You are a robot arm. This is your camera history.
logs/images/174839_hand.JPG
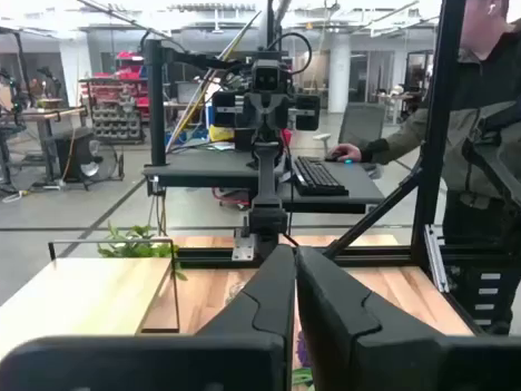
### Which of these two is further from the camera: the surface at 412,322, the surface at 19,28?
The surface at 19,28

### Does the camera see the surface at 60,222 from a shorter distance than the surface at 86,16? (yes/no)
Yes

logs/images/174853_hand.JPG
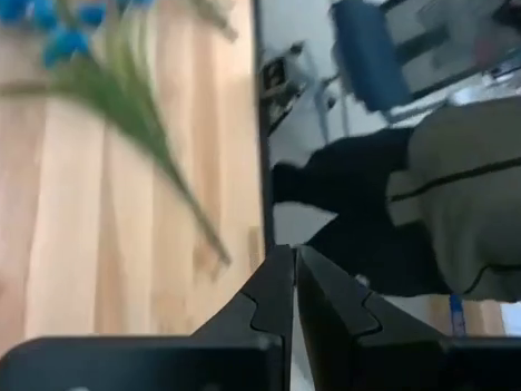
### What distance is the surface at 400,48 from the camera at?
About 1.70m

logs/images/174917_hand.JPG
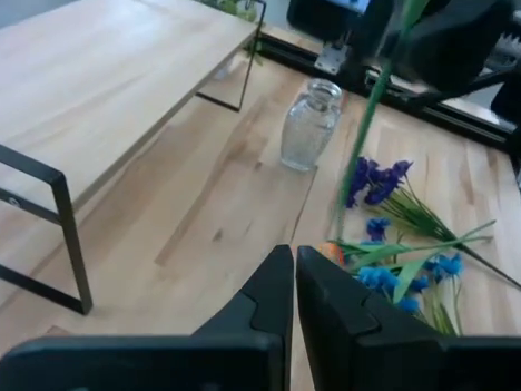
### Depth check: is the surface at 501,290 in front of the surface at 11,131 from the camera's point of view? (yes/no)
No

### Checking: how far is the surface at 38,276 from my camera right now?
About 0.33m

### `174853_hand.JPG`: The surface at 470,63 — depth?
About 1.61m

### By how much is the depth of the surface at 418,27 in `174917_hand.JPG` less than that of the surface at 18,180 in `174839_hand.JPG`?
3.39m

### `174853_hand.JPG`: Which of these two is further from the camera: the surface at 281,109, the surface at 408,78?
The surface at 408,78

